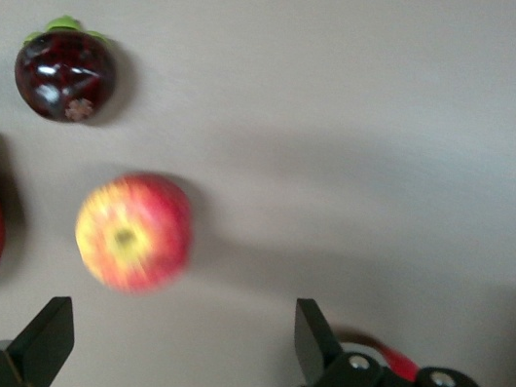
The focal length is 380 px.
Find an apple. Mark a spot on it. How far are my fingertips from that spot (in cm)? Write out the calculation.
Where the fingertips would meet: pixel (183, 318), depth ≈ 16.4 cm
Apple: pixel (133, 220), depth ≈ 21.4 cm
Forward = object depth − fingertip depth = 21.4 − 16.4 = 5.0 cm
Right of the fingertips ≈ -3.1 cm
Down from the fingertips ≈ -3.7 cm
Distance = √(forward² + right² + down²) = √(5.0² + (-3.1)² + (-3.7)²) = 6.9 cm
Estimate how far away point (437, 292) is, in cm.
27.1
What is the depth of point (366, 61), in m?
0.253
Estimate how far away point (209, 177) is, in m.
0.271
